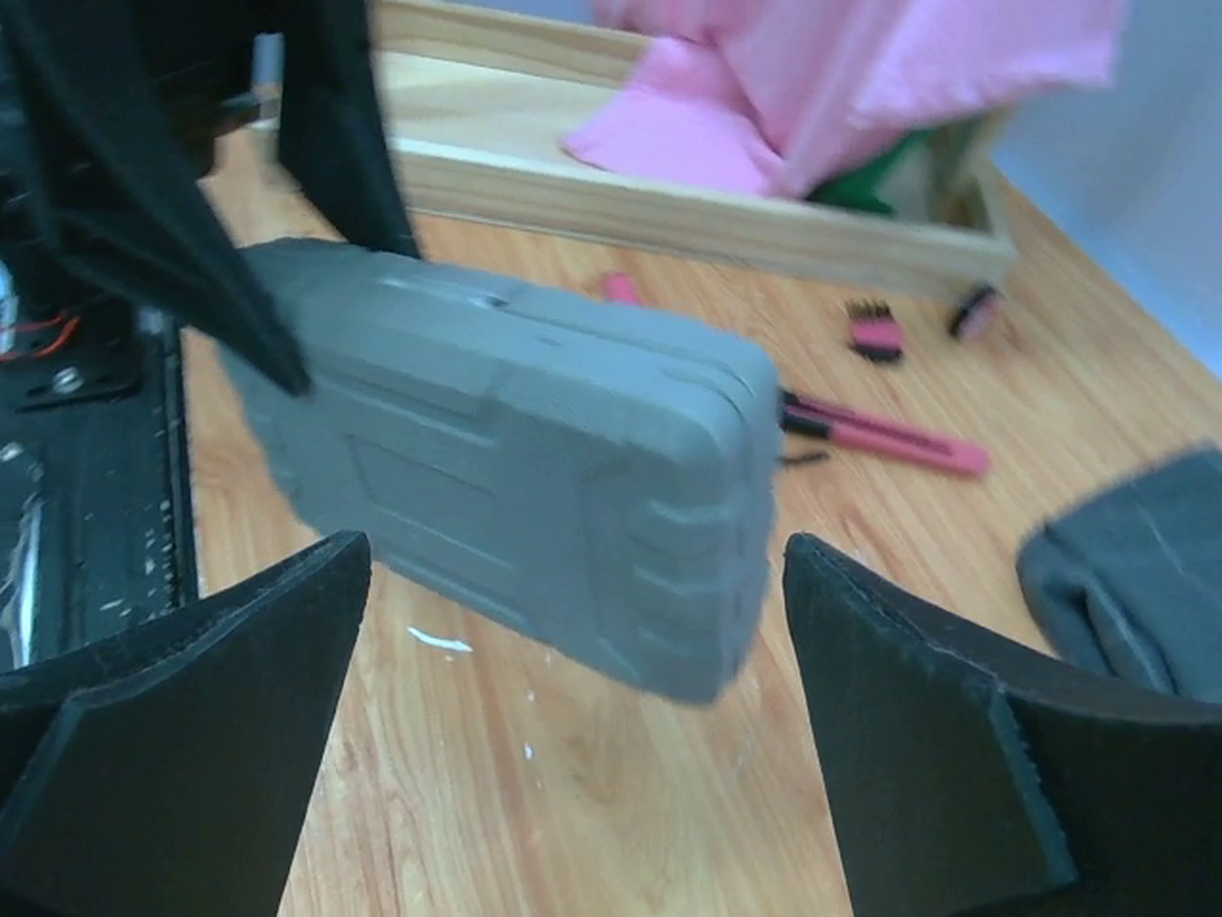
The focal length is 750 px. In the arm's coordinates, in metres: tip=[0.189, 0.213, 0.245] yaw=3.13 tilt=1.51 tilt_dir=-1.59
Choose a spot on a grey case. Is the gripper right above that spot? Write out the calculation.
Grey case: pixel (554, 457)
Where the gripper would land: (520, 802)
Error right in the picture ~ -0.003 m
Error up in the picture ~ 0.037 m
Picture right, in the arm's axes = (cos(yaw), sin(yaw)) = (cos(3.13), sin(3.13)) = (-1.000, 0.012)
Picture up, in the arm's axes = (-sin(yaw), cos(yaw)) = (-0.012, -1.000)
Move = error right * picture right + error up * picture up = -0.003 * (-1.000, 0.012) + 0.037 * (-0.012, -1.000) = (0.003, -0.037) m
Target = tip + move = (0.189, 0.213) + (0.003, -0.037) = (0.192, 0.176) m
Length of the move = sqrt(0.003**2 + (-0.037)**2) = 0.037 m
Lined up (within 0.02 m)? 0.037 >= 0.02, so no
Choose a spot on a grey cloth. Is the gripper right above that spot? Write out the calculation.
Grey cloth: pixel (1121, 574)
Where the gripper would land: (520, 802)
Error right in the picture ~ 0.325 m
Error up in the picture ~ 0.118 m
Picture right, in the arm's axes = (cos(yaw), sin(yaw)) = (cos(3.13), sin(3.13)) = (-1.000, 0.012)
Picture up, in the arm's axes = (-sin(yaw), cos(yaw)) = (-0.012, -1.000)
Move = error right * picture right + error up * picture up = 0.325 * (-1.000, 0.012) + 0.118 * (-0.012, -1.000) = (-0.326, -0.114) m
Target = tip + move = (0.189, 0.213) + (-0.326, -0.114) = (-0.137, 0.099) m
Length of the move = sqrt((-0.326)**2 + (-0.114)**2) = 0.345 m
Lined up (within 0.02 m)? 0.345 >= 0.02, so no
